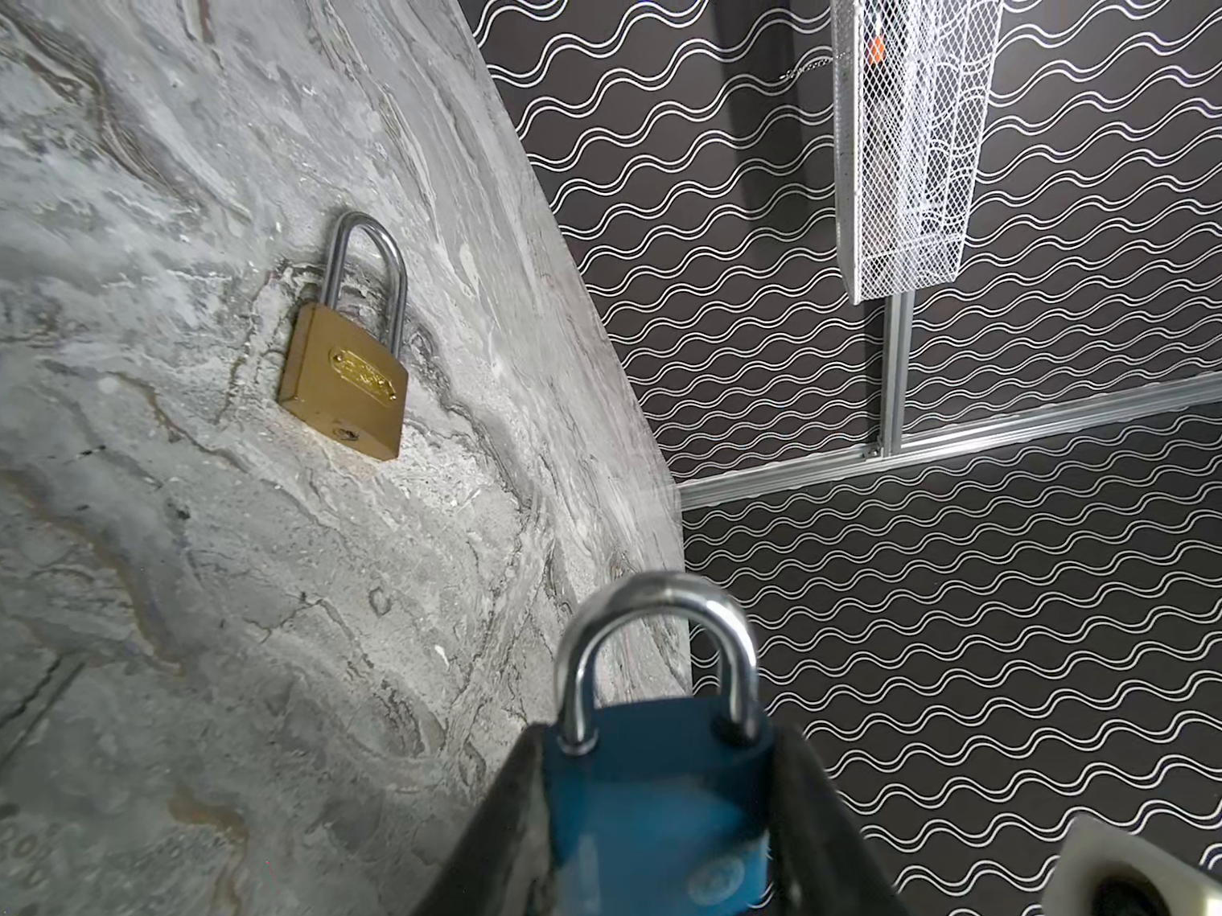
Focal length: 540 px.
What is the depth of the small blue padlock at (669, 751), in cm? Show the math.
Actual span ≈ 3.5 cm
Endpoints: (545, 751), (771, 751)
Span in the image = 771 − 545 = 226 px
Depth = focal length × actual span ÷ span in the image = 540 × 3.5 ÷ 226 = 8.4 cm
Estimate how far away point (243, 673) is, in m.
0.181
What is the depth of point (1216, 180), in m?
0.656
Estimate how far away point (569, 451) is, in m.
0.511
